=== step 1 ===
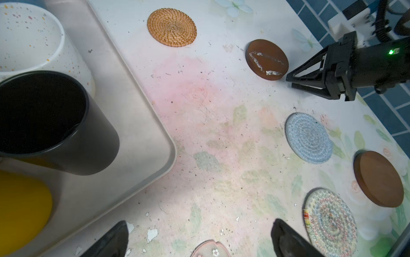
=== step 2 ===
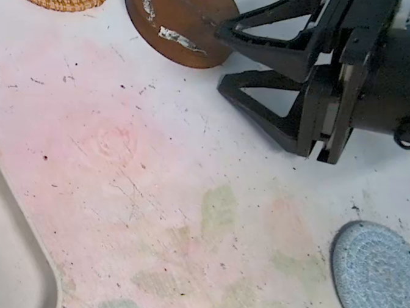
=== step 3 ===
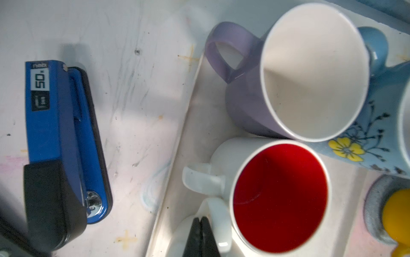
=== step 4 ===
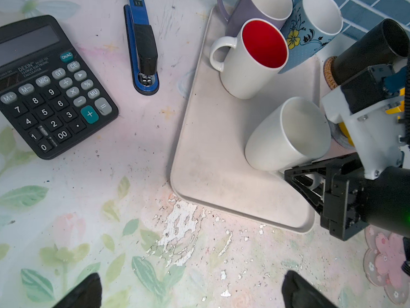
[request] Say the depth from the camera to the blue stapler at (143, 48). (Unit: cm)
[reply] around 26.3 cm
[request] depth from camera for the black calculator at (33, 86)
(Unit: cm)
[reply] around 23.4 cm
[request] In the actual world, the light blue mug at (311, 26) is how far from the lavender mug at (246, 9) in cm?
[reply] around 10.5 cm
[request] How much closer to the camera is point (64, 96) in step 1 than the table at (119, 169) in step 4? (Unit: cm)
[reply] 9.8 cm
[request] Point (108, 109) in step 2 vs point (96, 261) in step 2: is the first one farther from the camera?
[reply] yep
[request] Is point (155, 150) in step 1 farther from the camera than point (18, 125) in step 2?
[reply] nope
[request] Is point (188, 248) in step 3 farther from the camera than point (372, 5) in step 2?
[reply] nope
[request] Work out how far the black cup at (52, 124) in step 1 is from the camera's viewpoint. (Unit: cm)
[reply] around 18.0 cm
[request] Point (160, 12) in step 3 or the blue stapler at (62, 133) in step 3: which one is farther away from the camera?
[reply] point (160, 12) in step 3
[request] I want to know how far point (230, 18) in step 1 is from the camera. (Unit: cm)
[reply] around 41.7 cm
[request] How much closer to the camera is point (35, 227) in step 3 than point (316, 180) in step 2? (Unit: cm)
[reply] 30.5 cm
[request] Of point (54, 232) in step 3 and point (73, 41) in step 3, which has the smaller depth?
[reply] point (54, 232) in step 3
